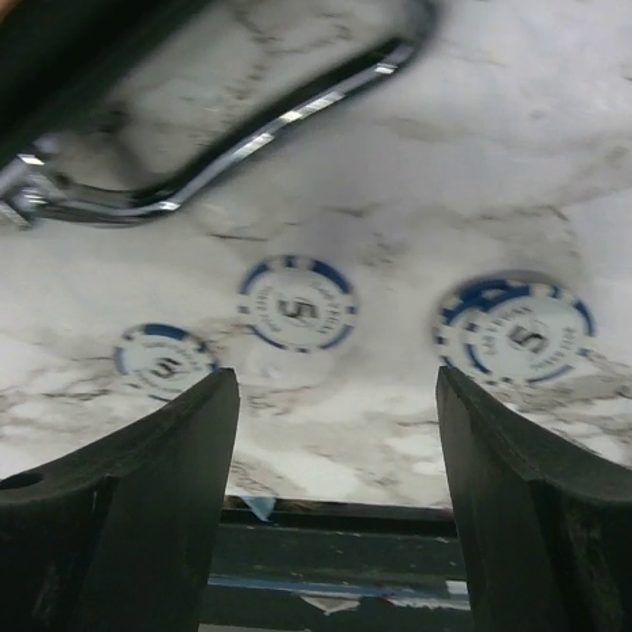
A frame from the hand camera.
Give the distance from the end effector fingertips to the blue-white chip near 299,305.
4.3 cm
